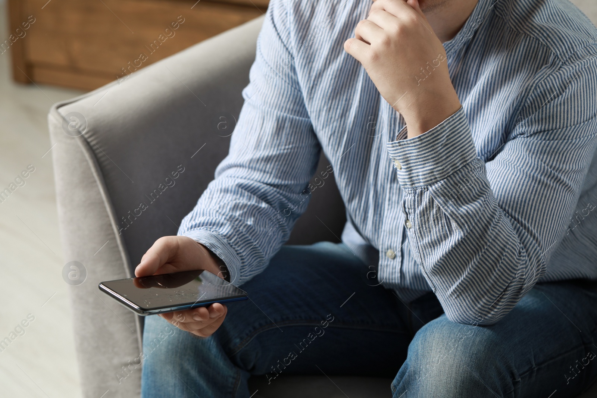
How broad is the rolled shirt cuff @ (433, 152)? 9.2 cm
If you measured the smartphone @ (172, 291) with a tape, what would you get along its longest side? 15.4 cm
